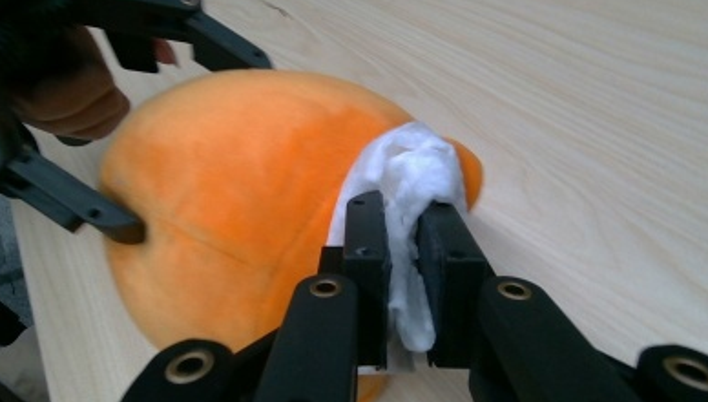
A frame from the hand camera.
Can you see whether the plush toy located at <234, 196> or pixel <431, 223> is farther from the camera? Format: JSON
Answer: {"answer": "plush toy located at <234, 196>"}
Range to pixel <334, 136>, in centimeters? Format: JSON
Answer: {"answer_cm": 11.2}
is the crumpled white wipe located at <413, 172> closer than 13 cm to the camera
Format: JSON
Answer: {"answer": true}
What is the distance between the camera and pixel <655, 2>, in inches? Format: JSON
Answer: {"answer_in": 10.8}
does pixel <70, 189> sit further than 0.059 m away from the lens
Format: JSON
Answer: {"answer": true}
